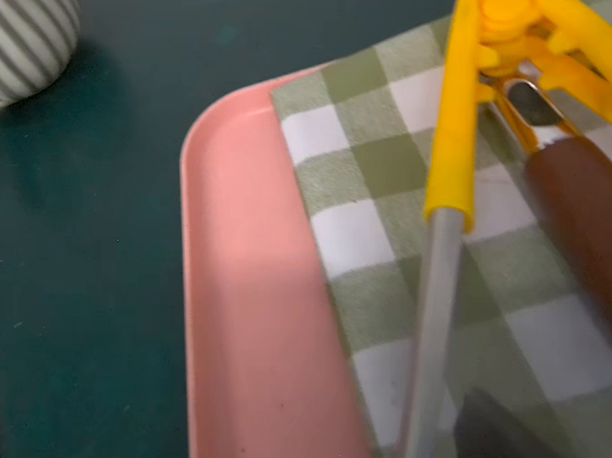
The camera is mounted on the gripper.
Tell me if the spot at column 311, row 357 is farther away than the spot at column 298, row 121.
No.
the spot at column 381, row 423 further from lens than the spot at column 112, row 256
No.
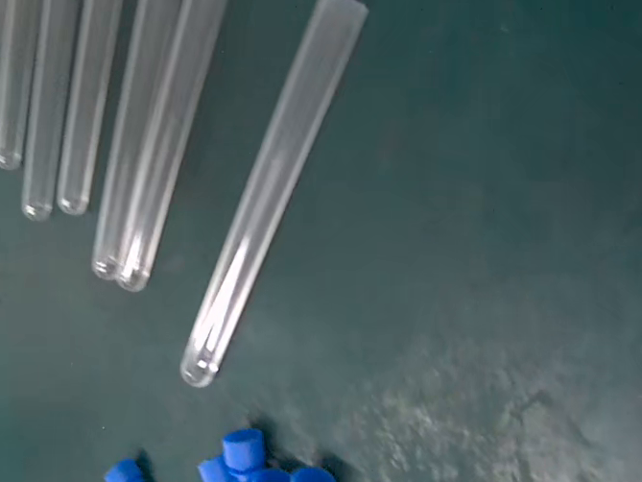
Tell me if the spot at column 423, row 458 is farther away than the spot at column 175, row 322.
No.
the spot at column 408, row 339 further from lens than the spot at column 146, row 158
No.
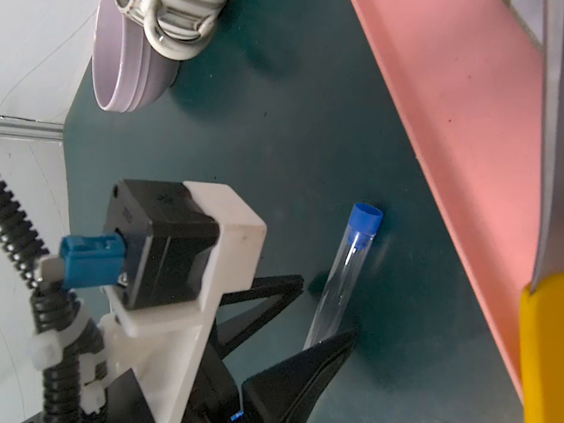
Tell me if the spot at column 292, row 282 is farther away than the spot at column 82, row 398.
Yes.
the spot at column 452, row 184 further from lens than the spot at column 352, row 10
No.
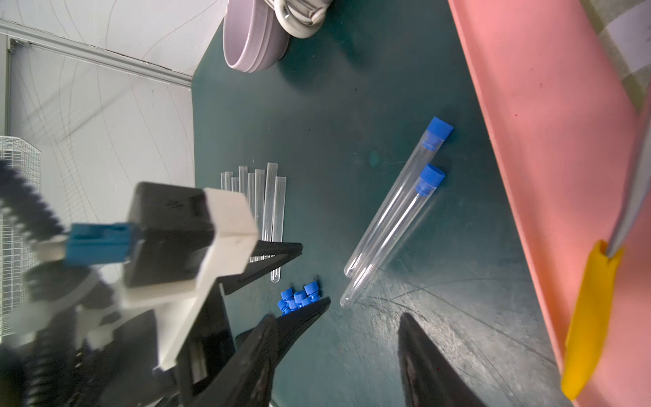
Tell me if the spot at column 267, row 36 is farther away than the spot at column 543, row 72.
Yes.
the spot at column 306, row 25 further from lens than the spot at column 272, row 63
No.
